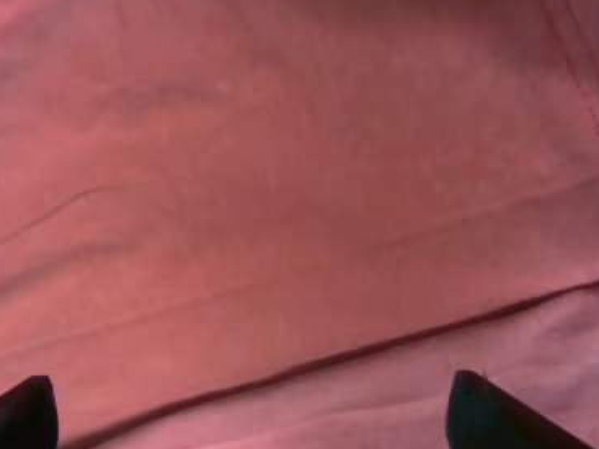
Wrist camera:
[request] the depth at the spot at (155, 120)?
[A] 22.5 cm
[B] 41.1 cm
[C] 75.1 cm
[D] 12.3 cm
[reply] [A] 22.5 cm
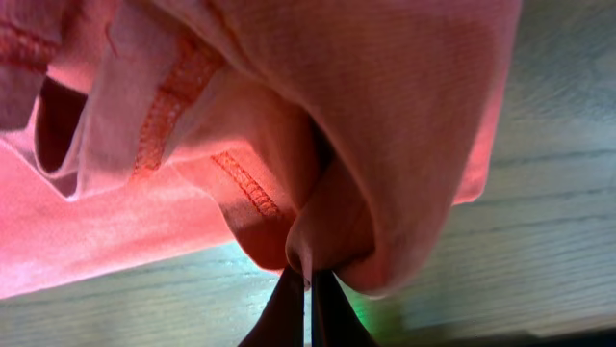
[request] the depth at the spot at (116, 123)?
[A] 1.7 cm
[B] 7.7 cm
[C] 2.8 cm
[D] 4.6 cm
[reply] [B] 7.7 cm
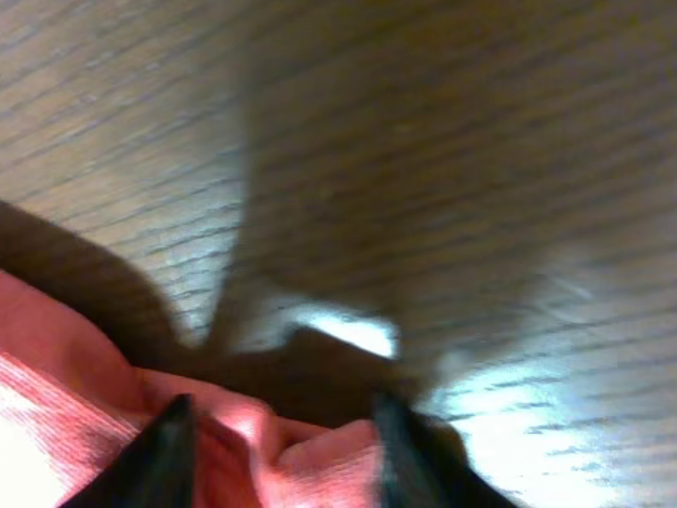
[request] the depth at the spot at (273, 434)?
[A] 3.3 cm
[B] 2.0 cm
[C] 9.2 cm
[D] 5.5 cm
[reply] [C] 9.2 cm
